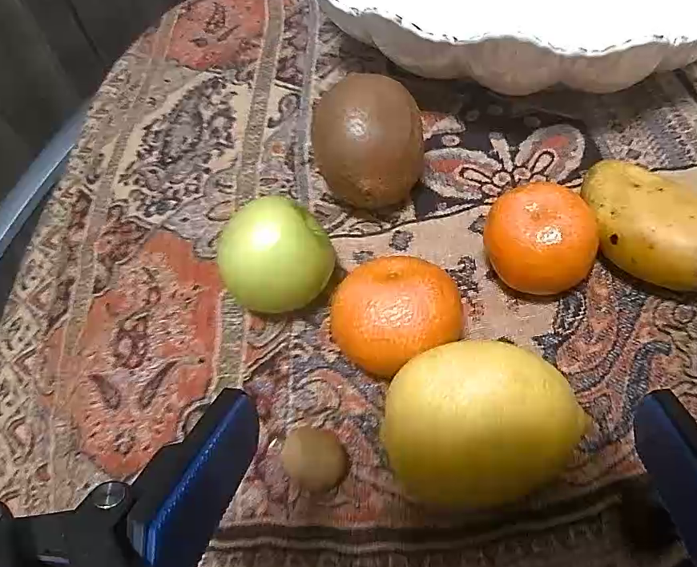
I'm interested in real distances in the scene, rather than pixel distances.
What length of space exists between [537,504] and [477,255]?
108 millimetres

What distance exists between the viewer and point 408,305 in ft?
0.542

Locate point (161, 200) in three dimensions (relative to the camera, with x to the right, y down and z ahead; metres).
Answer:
(-0.111, -0.046, 0.272)

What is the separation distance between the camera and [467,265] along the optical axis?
20.8cm

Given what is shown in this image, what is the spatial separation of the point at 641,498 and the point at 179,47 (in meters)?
0.430

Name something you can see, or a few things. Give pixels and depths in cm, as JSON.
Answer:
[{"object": "lemon", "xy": [481, 423], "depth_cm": 12.8}, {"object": "white bowl", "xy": [525, 50], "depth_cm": 18.3}]

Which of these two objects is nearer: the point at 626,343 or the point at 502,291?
the point at 626,343

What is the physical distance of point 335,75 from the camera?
0.970ft

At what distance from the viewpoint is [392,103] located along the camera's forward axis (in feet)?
0.668

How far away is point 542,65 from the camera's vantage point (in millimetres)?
191

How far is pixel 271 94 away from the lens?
0.299m

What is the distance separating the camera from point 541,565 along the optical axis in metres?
0.140

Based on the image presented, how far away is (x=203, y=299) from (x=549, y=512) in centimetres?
17.4

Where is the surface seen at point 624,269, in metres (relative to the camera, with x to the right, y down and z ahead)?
(0.111, -0.005, 0.178)

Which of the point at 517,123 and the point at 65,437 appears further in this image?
the point at 517,123

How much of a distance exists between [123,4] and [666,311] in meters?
0.554

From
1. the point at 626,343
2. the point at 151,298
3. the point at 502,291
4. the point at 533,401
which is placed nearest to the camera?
the point at 533,401

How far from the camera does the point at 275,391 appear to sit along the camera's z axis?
19.9 cm
